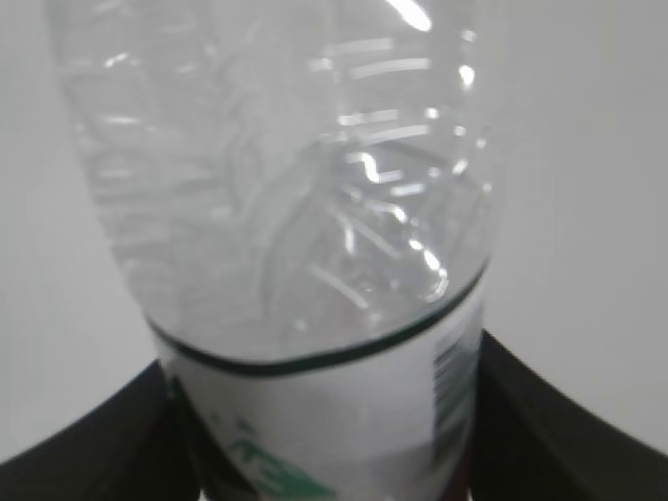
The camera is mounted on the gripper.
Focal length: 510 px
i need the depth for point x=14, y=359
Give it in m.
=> 0.261m
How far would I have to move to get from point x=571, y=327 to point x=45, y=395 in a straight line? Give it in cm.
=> 26.9cm
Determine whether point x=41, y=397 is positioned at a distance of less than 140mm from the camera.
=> no
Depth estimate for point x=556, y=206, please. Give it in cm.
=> 27.2cm
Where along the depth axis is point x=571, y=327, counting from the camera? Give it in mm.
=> 266mm
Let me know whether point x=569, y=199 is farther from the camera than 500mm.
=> no
